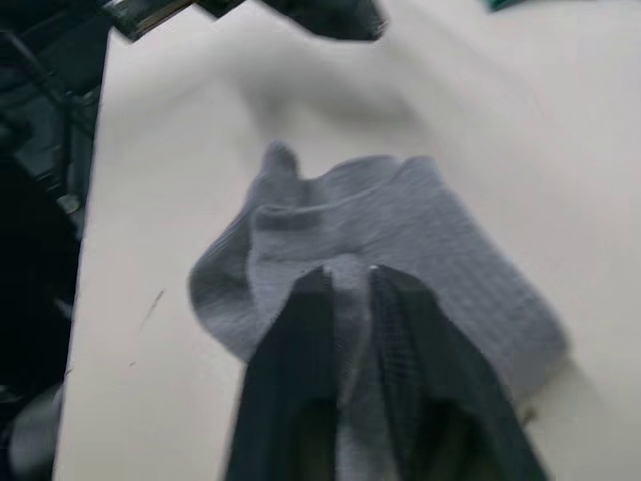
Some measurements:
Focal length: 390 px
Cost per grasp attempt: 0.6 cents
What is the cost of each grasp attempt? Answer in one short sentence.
Each grasp attempt costs 0.6 cents.
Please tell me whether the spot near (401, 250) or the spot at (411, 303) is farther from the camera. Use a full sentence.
Ranking the spot near (401, 250) and the spot at (411, 303) by depth, the farther comes out as the spot near (401, 250).
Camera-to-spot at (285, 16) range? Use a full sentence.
The estimated depth of the spot at (285, 16) from the camera is 17.0cm.
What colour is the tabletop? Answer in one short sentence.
The tabletop is white.
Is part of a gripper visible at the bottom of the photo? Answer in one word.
Yes
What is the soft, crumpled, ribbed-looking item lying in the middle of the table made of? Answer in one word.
Fabric
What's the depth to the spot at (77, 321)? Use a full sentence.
Measured from the camera, the spot at (77, 321) is 20.1cm away.
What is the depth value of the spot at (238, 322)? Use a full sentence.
From the lens, the spot at (238, 322) is about 12.2cm away.
